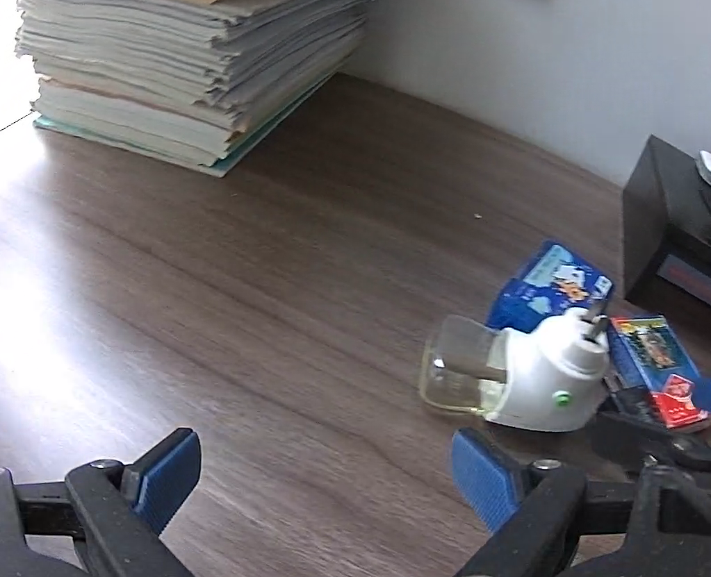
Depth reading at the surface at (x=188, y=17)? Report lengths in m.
around 0.290 m
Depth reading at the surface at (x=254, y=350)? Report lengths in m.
around 0.270 m
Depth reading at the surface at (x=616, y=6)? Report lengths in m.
around 0.416 m
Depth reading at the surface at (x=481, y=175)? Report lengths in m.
around 0.455 m
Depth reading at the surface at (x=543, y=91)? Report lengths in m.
around 0.504 m
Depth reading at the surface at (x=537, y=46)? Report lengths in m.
around 0.479 m
